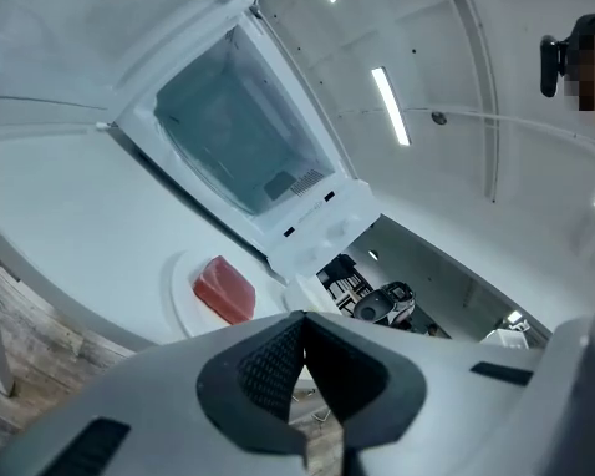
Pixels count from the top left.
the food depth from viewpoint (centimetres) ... 16.5
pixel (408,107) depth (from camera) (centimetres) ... 252.5
